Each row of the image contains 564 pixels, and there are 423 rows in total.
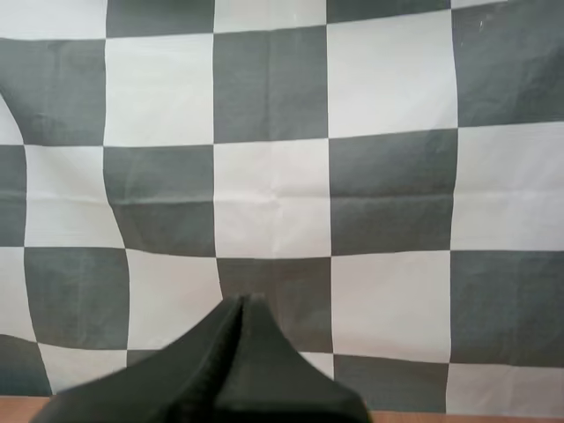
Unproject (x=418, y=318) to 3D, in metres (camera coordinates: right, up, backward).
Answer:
(0.180, -0.140, -0.457)

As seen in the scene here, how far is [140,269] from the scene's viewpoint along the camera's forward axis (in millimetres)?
499

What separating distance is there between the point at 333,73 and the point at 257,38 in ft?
0.36

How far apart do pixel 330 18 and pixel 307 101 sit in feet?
0.37

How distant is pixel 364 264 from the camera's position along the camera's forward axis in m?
0.45

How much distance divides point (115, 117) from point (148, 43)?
109 millimetres

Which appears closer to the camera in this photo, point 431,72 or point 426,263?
point 431,72

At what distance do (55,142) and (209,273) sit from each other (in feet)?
0.94

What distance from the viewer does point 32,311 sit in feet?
1.72

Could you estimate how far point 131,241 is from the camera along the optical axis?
0.49m

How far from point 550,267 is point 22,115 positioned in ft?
2.42

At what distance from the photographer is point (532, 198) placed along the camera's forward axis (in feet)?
1.37

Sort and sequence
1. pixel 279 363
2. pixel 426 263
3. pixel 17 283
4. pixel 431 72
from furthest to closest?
pixel 17 283 → pixel 426 263 → pixel 431 72 → pixel 279 363

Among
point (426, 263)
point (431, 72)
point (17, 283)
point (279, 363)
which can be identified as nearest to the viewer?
point (279, 363)

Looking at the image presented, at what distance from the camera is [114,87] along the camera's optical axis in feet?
1.52

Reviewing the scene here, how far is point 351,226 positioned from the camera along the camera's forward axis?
44.2 cm

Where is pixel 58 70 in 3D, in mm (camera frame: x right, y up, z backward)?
(-310, 200, -465)

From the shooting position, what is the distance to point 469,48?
408 mm

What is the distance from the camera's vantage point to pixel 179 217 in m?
0.47

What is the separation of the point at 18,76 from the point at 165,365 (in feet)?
1.89

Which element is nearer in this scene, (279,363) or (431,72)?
(279,363)

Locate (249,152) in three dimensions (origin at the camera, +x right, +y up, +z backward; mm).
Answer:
(-45, 83, -450)

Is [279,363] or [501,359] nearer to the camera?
[279,363]
